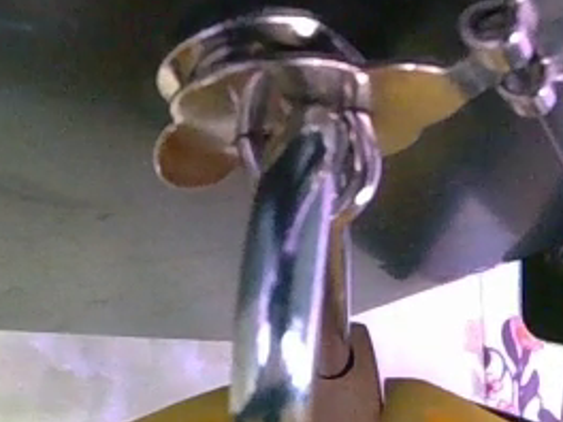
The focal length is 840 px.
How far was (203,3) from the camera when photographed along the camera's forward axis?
0.213 feet

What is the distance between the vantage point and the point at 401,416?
0.084 meters

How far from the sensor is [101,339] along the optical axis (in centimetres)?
20.1

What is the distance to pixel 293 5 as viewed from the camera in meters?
0.065

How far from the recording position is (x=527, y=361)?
0.654m

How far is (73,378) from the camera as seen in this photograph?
0.191m

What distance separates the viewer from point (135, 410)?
21.2 cm

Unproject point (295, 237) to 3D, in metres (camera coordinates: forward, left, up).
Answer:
(0.064, -0.001, -0.002)

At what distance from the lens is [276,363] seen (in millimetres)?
63

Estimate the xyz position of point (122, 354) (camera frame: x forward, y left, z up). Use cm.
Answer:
(20.8, 3.8, -3.4)

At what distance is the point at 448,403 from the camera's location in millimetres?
87

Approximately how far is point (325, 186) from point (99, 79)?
0.080 feet

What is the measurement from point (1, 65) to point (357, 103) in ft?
0.101

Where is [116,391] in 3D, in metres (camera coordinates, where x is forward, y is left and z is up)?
(0.205, 0.039, -0.042)
